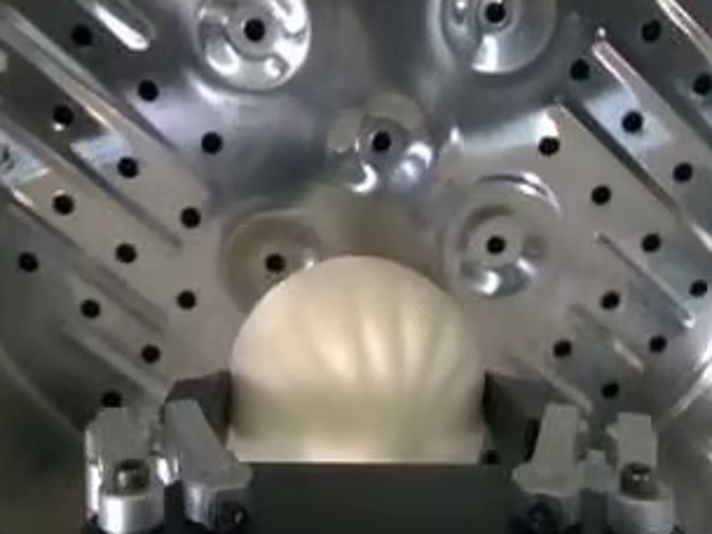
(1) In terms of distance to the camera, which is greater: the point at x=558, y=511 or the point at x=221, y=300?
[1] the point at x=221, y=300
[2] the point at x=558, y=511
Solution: 1
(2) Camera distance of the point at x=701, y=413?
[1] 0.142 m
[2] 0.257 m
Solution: 2
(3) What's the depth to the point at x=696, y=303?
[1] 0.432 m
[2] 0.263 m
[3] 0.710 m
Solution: 2
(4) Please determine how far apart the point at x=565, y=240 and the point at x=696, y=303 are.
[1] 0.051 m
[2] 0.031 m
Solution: 1
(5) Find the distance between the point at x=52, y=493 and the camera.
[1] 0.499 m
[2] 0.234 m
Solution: 2
